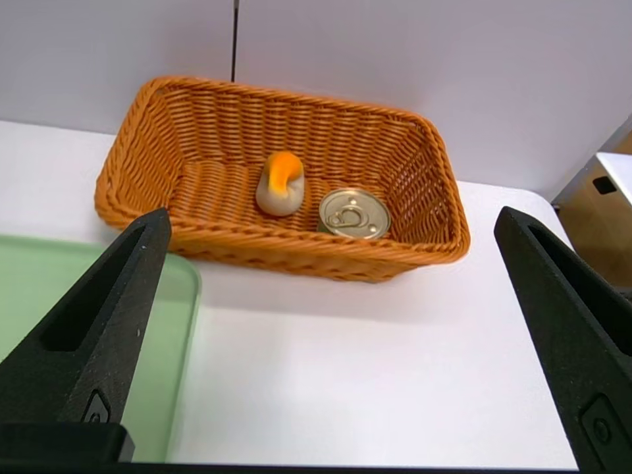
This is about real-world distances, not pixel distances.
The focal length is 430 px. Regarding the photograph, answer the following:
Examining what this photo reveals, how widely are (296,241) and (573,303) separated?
23.2 centimetres

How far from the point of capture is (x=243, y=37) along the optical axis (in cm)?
39.7

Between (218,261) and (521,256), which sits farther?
(218,261)

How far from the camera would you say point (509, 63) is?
0.430 metres

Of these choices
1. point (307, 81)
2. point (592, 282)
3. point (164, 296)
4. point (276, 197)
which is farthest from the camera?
point (307, 81)

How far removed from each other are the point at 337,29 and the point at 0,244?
14.03 inches

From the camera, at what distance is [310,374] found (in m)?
0.342

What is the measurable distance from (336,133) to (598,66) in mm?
265

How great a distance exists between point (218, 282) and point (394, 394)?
0.176m

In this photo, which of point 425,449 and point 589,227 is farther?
point 589,227

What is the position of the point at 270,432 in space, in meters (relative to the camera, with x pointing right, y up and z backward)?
(-0.034, -0.141, -0.306)

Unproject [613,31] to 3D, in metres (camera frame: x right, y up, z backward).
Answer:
(0.274, 0.190, -0.411)

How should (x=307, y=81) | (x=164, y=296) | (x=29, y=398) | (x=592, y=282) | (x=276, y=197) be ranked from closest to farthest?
(x=29, y=398) < (x=592, y=282) < (x=164, y=296) < (x=276, y=197) < (x=307, y=81)

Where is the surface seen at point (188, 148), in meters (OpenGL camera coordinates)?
(-0.135, 0.093, -0.448)

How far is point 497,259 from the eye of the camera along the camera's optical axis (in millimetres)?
471

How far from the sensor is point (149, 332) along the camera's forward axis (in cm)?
33.5

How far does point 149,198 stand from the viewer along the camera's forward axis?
37.6 cm

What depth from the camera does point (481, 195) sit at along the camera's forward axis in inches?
21.12

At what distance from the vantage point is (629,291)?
1549mm

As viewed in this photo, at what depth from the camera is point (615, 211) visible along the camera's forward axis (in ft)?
6.207

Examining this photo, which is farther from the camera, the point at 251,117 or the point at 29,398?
the point at 251,117

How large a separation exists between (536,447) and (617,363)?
1.045 ft

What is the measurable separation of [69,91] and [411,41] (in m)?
0.349
